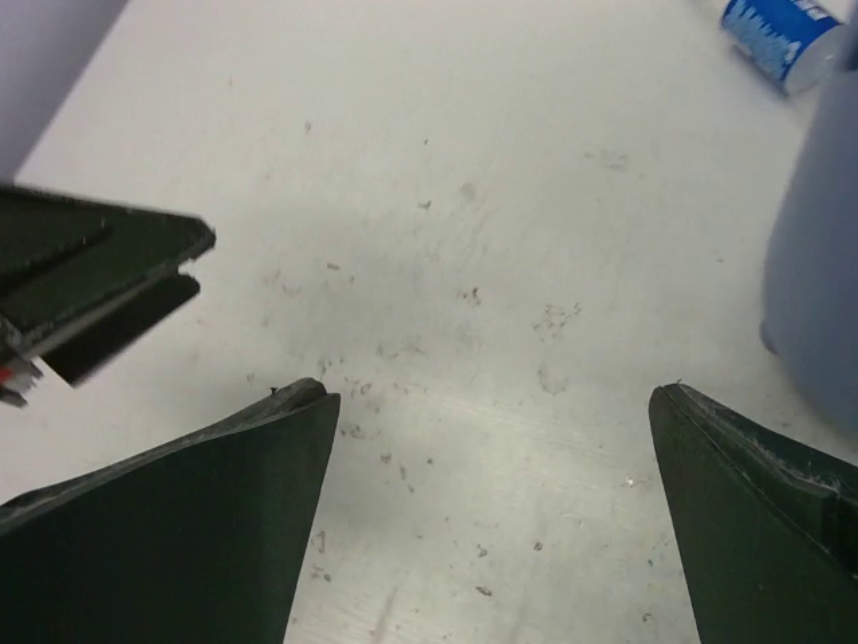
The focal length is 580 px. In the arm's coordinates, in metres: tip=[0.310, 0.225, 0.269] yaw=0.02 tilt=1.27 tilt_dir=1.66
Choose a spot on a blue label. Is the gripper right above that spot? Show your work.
Blue label: pixel (764, 40)
Spot straight below the gripper: (575, 495)
Error right in the picture ≈ 0.160 m
Error up in the picture ≈ 0.320 m
Picture right, in the arm's axes = (cos(yaw), sin(yaw)) = (cos(0.02), sin(0.02)) = (1.000, 0.020)
Picture up, in the arm's axes = (-sin(yaw), cos(yaw)) = (-0.020, 1.000)
Move = error right * picture right + error up * picture up = 0.160 * (1.000, 0.020) + 0.320 * (-0.020, 1.000) = (0.154, 0.323) m
Target = tip + move = (0.310, 0.225) + (0.154, 0.323) = (0.464, 0.548) m
Distance to move = sqrt(0.154^2 + 0.323^2) = 0.358 m
Lined up (within 0.02 m)? 0.358 >= 0.02, so no
